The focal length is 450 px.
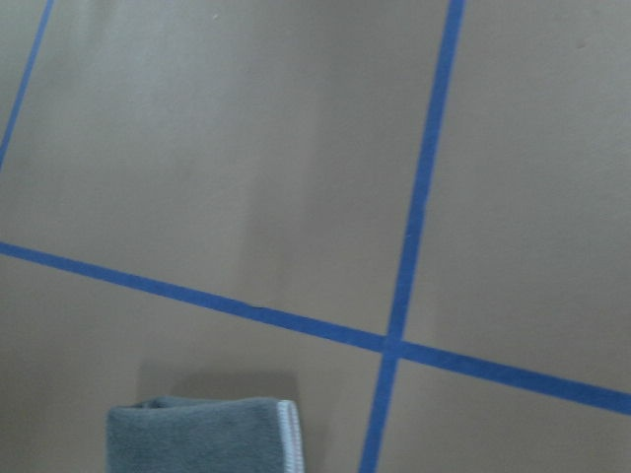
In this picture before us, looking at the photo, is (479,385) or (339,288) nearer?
(479,385)

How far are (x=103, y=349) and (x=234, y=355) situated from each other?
113 millimetres

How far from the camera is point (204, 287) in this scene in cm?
32.4

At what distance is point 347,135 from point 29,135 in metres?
0.30

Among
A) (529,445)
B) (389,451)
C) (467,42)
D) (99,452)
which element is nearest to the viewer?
(529,445)

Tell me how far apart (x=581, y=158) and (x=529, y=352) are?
11.3 centimetres

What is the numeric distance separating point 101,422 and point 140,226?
0.15m

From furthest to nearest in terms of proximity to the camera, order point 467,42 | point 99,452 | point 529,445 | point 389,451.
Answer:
point 99,452
point 467,42
point 389,451
point 529,445

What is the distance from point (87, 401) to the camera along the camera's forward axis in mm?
343

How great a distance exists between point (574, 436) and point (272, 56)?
1.005ft

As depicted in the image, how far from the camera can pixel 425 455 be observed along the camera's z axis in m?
0.26

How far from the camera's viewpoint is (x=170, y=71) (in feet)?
1.20

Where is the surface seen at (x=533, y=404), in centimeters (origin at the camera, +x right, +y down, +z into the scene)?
(11.7, 9.1, 24.4)

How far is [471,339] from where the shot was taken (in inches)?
10.23

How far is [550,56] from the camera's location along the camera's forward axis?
0.885ft

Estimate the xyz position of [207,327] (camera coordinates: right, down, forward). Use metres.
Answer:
(-0.076, 0.065, 0.318)

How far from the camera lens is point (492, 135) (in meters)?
0.27

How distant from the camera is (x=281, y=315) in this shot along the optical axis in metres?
0.30

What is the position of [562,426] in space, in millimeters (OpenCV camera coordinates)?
(130, 101, 238)

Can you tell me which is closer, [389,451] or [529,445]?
[529,445]

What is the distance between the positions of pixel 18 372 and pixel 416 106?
37.3cm

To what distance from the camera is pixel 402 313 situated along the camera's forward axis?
275mm
